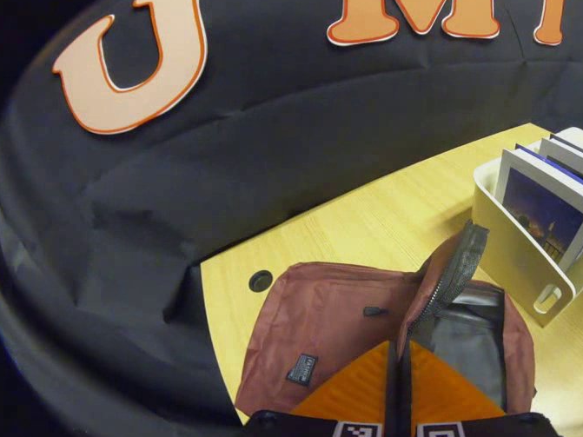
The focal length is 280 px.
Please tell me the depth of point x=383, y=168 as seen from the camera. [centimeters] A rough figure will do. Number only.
63
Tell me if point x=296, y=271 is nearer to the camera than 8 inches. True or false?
False
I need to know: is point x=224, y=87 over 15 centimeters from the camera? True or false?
True
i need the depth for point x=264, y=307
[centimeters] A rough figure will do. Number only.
39
